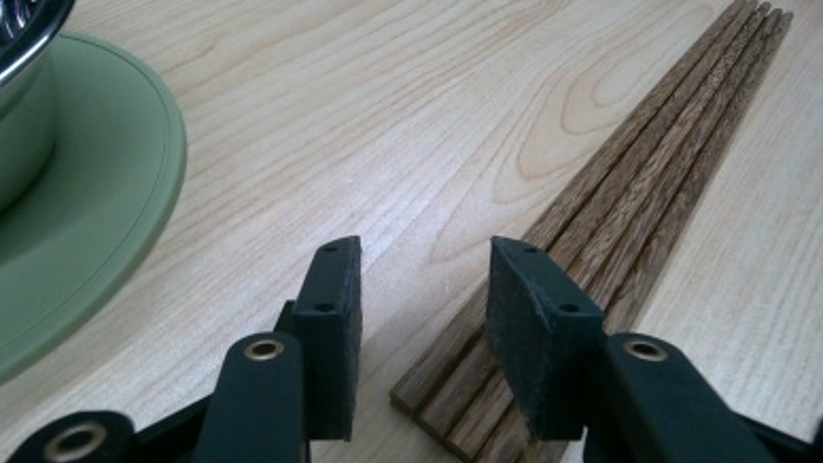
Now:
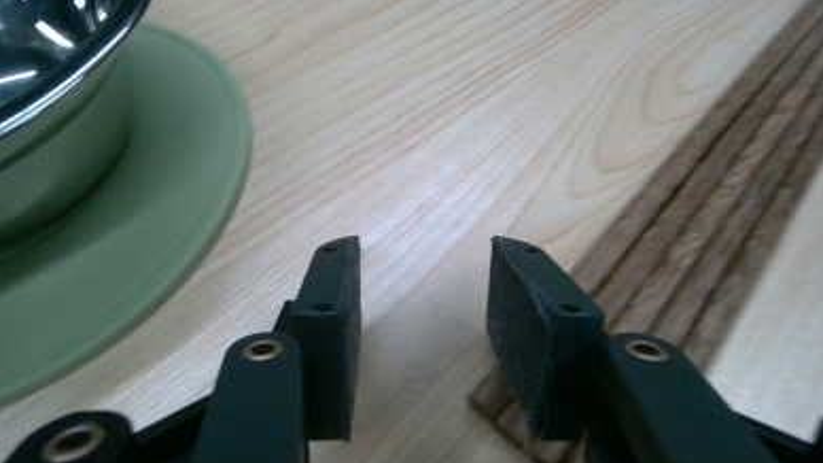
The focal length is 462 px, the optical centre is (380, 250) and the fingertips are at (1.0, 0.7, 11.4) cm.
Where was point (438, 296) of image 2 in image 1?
[368, 301]
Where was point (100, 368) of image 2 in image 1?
[21, 386]
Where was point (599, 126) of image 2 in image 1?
[522, 136]
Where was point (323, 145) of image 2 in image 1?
[257, 156]
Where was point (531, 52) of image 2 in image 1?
[461, 67]
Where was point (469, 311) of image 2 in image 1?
[398, 314]
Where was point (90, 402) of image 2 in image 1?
[10, 420]
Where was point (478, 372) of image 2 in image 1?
[404, 371]
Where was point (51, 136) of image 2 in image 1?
out of view
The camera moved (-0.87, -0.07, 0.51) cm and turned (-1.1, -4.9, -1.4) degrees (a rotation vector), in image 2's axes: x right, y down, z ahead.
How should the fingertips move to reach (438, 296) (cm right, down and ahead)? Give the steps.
Same point in image 1: (368, 301)
Lens distortion: small
Without the rotation = (368, 301) rotated by (1.1, 4.9, 1.4) degrees = (406, 292)
Parallax in x = 406 - 438 = -32 px
Pixels from centre = 406 - 380 = 26 px
Depth = (focal length * move right - pixels from centre * move ahead) / parallax = (462 * (-0.87) - 26 * 0.51) / (-32) = (-401.94 - 13.26) / (-32) = -415.2 / (-32) = 13.0 cm
Right of the camera = (x - centre x) * depth / focal length = (438 - 380) * 13.0 / 462 = 1.6 cm
Down from the camera = (y - centre y) * depth / focal length = (296 - 250) * 13.0 / 462 = 1.3 cm
From the fingertips = (right, down, depth) - fingertips = (1.6, 1.3, 13.0) - (1.0, 0.7, 11.4) = (0.6, 0.6, 1.6) cm
Between the fingers? maybe
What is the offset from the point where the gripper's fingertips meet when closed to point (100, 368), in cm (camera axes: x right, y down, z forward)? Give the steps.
Same point in image 1: (21, 386)
Lens distortion: small
Without the rotation = (21, 386) rotated by (1.1, 4.9, 1.4) degrees = (79, 361)
Parallax in x = 79 - 100 = -21 px
Pixels from centre = 79 - 380 = -301 px
Depth = (focal length * move right - pixels from centre * move ahead) / parallax = (462 * (-0.87) - (-301) * 0.51) / (-21) = (-401.94 - (-153.51)) / (-21) = -248.43 / (-21) = 11.8 cm
Right of the camera = (x - centre x) * depth / focal length = (100 - 380) * 11.8 / 462 = -7.2 cm
Down from the camera = (y - centre y) * depth / focal length = (368 - 250) * 11.8 / 462 = 3.0 cm
From the fingertips = (right, down, depth) - fingertips = (-7.2, 3.0, 11.8) - (1.0, 0.7, 11.4) = (-8.2, 2.3, 0.4) cm
Between the fingers? no
